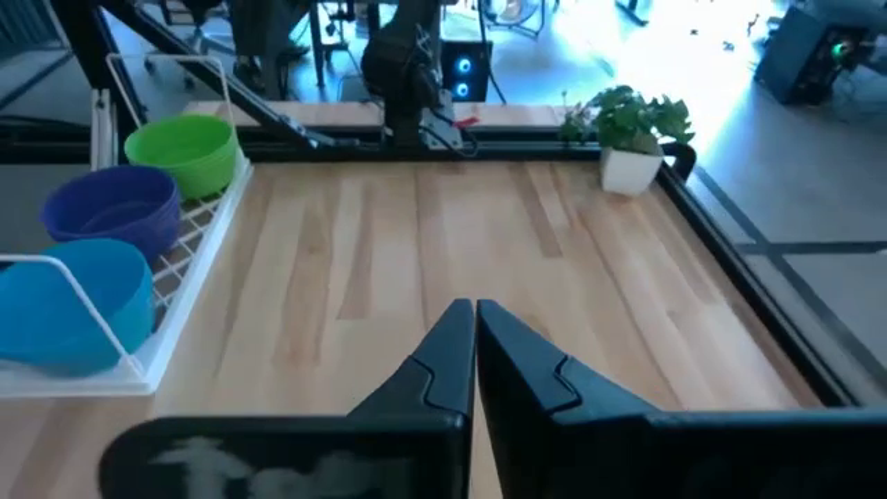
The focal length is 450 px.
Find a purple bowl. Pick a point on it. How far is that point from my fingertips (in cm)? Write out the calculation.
Where the fingertips would meet: pixel (485, 324), depth: about 10.9 cm
Purple bowl: pixel (115, 203), depth: about 49.0 cm
Ahead = object depth - fingertip depth = 49.0 - 10.9 = 38.1 cm
Right of the fingertips: about -36.7 cm
Down from the fingertips: about -6.7 cm
Straight-line distance = sqrt(ahead^2 + right^2 + down^2) = sqrt(38.1^2 + (-36.7)^2 + (-6.7)^2) = 53.3 cm
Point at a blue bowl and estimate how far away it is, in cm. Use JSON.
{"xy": [57, 320], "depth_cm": 39.2}
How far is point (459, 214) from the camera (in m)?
0.572
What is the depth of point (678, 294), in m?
0.488
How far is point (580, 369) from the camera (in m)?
0.071
